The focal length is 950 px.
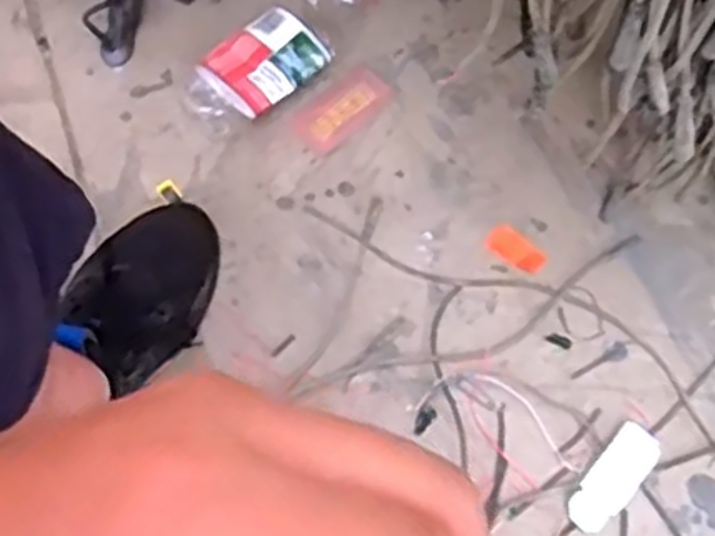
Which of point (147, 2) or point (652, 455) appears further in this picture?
point (147, 2)

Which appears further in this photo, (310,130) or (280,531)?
(310,130)

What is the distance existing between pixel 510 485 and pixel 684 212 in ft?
0.928

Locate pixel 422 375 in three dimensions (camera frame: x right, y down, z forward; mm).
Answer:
(52, 86, 761)

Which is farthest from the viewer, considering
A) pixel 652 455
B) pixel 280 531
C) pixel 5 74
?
pixel 5 74

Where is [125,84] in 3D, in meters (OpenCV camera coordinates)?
(-0.208, -0.166, 0.841)

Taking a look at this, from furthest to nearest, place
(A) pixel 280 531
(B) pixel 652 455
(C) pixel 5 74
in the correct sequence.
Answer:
(C) pixel 5 74, (B) pixel 652 455, (A) pixel 280 531

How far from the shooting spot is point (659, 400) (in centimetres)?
77.7

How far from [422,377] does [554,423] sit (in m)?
0.112

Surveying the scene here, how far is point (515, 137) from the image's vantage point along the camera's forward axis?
83.6 centimetres

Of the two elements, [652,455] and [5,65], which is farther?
[5,65]

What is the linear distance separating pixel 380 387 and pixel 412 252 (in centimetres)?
12.0

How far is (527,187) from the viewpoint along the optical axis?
826mm

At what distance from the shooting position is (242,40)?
82.6 cm

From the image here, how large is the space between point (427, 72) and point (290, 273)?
0.747ft

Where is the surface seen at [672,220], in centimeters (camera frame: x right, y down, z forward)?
(26.8, -4.1, 82.0)

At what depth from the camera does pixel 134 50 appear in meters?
0.846

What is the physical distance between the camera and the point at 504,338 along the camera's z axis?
784mm

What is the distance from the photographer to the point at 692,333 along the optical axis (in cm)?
79.8

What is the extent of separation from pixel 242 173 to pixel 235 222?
4.3cm

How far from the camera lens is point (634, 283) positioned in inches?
31.72

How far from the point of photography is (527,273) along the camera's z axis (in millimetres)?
802

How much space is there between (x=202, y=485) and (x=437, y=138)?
71.2cm
